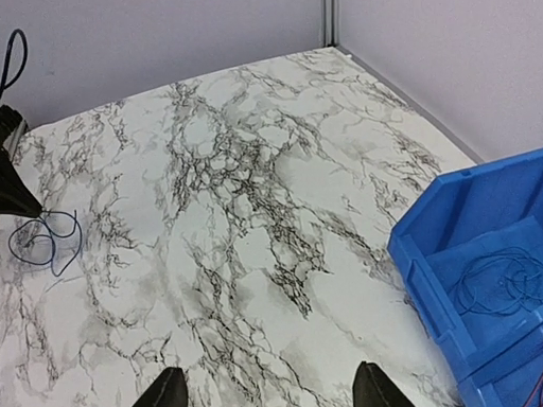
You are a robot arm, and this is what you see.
**How far into the scene is the blue bin at (x=436, y=208), counting from the camera?**
The depth is 308 mm.

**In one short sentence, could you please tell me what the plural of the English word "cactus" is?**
The plural of "cactus" is "cacti" or "cactuses".

**Under 200 mm from the camera, the spot at (x=473, y=227)?**
No.

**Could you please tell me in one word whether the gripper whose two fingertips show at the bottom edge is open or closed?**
Open

**Which of the spot at (x=391, y=182) and the blue coil at (x=505, y=282) is at the front, depth-wise?**
The closer one is the blue coil at (x=505, y=282).

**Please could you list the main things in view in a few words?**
Blue bin, thin looped cables, marble-patterned surface, pale walls, black gripper parts

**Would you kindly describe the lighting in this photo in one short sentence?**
The scene is evenly lit, without harsh shadows.

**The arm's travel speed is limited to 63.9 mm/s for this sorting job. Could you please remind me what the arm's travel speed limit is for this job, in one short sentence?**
The arm's travel speed is limited to 63.9 mm/s.

